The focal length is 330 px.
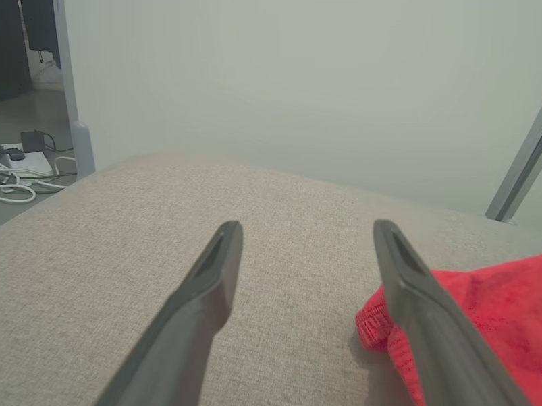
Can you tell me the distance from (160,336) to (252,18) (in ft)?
2.213

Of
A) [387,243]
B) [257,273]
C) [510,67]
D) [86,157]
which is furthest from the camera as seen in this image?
[86,157]

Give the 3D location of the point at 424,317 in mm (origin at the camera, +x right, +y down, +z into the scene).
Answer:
(32, 25, 69)

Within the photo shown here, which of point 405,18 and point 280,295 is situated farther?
point 405,18

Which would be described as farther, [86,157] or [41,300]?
[86,157]

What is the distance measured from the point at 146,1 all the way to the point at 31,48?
1.410 meters

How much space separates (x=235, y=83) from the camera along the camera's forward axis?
70.0cm

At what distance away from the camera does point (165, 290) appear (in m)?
0.252

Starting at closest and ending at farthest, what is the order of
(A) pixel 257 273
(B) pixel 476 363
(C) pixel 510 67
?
(B) pixel 476 363 < (A) pixel 257 273 < (C) pixel 510 67

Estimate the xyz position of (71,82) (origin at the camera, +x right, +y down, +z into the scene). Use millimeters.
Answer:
(-445, -271, 791)

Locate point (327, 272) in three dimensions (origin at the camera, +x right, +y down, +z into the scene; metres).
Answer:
(0.047, 0.058, 0.278)

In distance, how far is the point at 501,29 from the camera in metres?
0.529

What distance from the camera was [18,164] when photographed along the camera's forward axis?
3.732ft

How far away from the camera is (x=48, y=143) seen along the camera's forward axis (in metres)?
1.291

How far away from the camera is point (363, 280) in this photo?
0.893ft

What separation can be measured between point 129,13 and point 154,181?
1.562 feet

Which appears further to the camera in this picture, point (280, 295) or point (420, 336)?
point (280, 295)

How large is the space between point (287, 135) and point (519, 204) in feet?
1.780

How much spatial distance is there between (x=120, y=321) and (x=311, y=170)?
0.581 meters

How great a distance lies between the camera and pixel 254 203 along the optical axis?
36.7 cm

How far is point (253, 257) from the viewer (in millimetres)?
287

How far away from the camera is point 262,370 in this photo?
0.674 ft

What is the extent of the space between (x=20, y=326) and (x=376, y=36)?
63.3 centimetres
